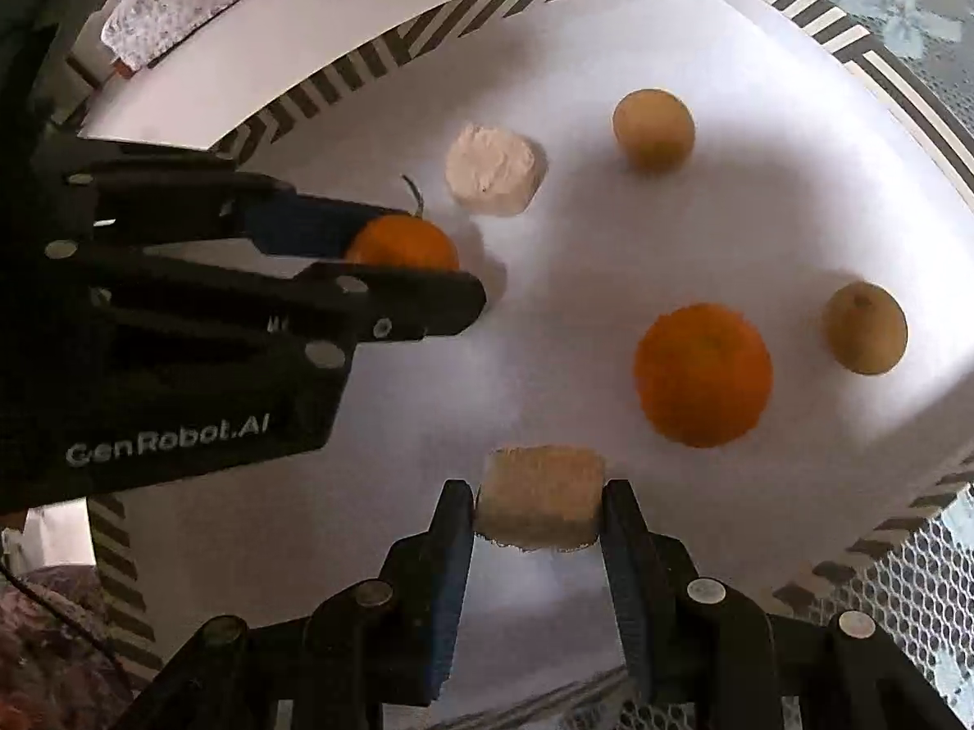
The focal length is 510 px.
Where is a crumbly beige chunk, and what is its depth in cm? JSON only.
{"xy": [541, 496], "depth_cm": 11.4}
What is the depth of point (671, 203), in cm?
15.1
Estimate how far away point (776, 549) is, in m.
0.118
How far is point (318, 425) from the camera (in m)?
0.106
